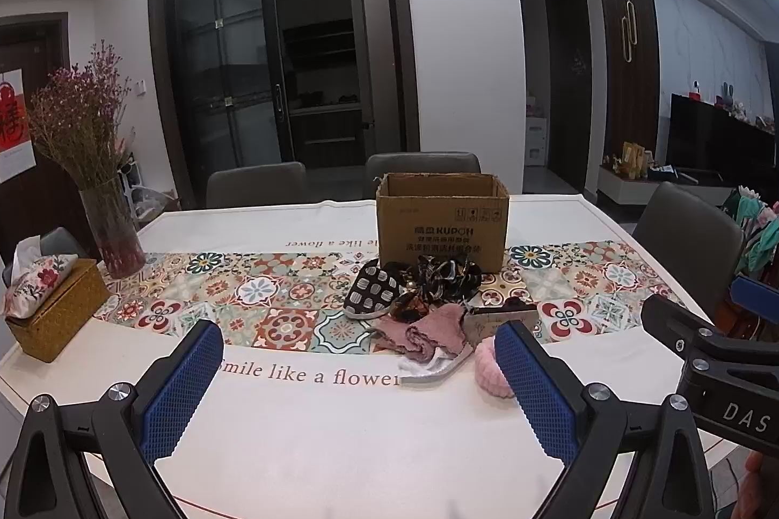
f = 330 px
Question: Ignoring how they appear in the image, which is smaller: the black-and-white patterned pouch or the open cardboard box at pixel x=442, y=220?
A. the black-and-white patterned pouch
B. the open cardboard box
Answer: A

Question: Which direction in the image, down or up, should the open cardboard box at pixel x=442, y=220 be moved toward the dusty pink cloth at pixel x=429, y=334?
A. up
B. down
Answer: B

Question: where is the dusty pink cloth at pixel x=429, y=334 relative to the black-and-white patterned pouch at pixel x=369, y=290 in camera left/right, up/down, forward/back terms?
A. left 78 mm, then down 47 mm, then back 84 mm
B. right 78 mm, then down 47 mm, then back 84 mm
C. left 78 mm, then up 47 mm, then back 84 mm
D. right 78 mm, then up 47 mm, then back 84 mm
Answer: B

